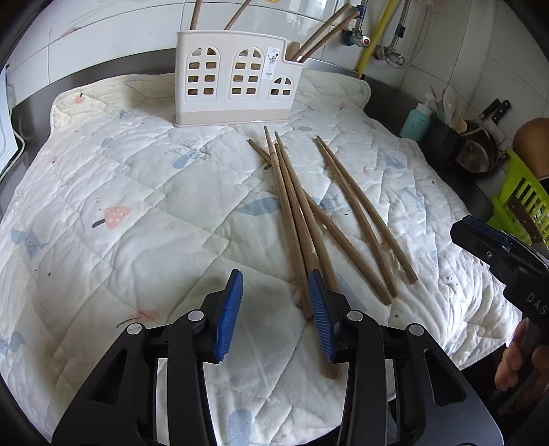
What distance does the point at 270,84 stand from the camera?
0.871 ft

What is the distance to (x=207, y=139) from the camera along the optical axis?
0.244m

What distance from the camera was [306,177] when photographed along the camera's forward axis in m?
0.226

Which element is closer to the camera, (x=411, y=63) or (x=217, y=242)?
(x=217, y=242)

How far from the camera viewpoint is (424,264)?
174mm

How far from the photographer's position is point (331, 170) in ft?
0.813

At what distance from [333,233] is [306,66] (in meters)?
0.422

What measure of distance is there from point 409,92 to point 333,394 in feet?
2.526

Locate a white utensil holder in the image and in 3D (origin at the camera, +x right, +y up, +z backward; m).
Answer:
(236, 79), at (-0.056, 0.195, -0.239)

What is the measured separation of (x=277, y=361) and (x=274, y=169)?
7.03 inches

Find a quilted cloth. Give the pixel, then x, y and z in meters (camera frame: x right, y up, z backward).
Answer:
(120, 178), at (-0.161, 0.045, -0.171)

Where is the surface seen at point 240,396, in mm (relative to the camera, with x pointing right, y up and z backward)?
(-20, -95, -85)

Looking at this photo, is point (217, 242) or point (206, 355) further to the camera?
point (217, 242)

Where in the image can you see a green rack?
(522, 201)

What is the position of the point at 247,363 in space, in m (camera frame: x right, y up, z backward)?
(-0.016, -0.080, -0.100)

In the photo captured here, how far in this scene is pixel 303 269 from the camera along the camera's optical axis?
148 mm

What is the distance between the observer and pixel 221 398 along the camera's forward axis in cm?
8.2

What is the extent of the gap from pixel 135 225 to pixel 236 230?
84 mm

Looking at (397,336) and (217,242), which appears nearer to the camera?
(397,336)

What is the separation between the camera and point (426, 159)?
43.4 cm
